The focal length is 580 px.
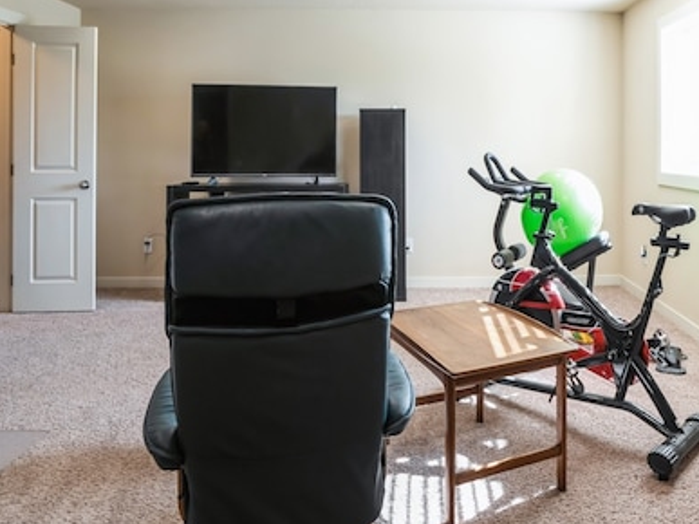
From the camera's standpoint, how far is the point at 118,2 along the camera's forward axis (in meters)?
4.80

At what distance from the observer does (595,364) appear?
2.39 meters

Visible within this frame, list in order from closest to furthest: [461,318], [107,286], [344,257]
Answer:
[344,257]
[461,318]
[107,286]

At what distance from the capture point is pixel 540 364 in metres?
1.90

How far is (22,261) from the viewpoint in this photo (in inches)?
181

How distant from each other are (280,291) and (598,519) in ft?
4.29

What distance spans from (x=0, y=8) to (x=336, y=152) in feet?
8.24

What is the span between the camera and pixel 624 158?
4.68m

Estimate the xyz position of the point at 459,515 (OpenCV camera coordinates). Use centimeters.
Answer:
(36, 80, 191)

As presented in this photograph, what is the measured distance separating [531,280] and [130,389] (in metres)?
2.04

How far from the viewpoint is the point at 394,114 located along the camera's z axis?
4510 mm

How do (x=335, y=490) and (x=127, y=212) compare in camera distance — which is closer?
(x=335, y=490)

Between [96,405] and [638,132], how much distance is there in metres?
4.14

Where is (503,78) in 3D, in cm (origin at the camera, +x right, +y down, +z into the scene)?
(133, -159, 473)

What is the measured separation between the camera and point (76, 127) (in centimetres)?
451

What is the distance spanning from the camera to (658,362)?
2467 millimetres

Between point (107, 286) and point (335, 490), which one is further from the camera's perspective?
point (107, 286)

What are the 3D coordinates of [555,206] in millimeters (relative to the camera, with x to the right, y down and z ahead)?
(955, -256, 2550)

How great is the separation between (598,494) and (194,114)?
3962 millimetres

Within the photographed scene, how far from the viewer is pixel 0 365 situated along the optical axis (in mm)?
3540

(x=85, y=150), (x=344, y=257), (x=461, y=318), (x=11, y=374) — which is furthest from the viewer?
(x=85, y=150)

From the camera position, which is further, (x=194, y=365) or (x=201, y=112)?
(x=201, y=112)

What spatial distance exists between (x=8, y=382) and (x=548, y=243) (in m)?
2.80
